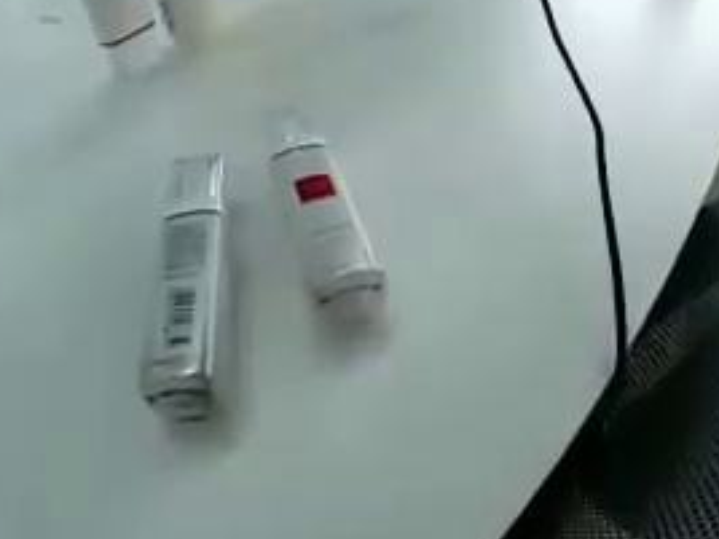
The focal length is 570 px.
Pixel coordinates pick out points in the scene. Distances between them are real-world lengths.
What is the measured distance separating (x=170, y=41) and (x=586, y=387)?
0.37 metres

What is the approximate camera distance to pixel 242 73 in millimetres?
341

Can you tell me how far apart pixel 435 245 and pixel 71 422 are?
0.16 meters

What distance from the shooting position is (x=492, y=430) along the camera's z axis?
0.18 metres

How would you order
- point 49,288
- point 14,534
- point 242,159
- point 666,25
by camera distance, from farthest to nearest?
point 666,25 → point 242,159 → point 49,288 → point 14,534

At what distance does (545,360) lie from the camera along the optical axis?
7.75 inches

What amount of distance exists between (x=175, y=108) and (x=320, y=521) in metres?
0.26

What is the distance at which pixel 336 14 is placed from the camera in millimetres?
396

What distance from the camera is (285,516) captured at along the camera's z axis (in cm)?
16.1

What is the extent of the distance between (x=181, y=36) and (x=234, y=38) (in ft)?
0.14

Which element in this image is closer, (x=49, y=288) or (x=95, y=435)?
(x=95, y=435)

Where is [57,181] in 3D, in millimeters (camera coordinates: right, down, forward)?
(-165, -53, 281)

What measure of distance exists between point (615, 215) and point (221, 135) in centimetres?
20.5

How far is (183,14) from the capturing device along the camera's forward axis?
36.7 cm

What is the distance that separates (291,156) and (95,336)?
4.34 inches

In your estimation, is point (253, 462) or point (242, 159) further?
point (242, 159)

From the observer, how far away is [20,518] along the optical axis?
156 mm

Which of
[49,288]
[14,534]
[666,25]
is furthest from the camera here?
[666,25]

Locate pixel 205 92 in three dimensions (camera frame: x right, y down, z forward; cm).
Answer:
(-9.2, -11.1, 32.9)

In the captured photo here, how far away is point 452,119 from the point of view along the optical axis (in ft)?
0.97

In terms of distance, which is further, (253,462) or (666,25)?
(666,25)

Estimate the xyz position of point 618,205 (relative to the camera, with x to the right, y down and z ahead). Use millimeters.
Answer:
(125, -33, 253)

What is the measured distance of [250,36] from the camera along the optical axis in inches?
14.98
